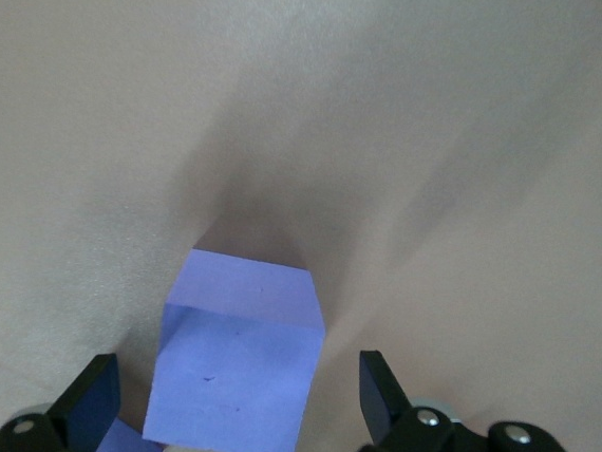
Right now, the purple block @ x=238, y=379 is 11mm from the gripper tips.
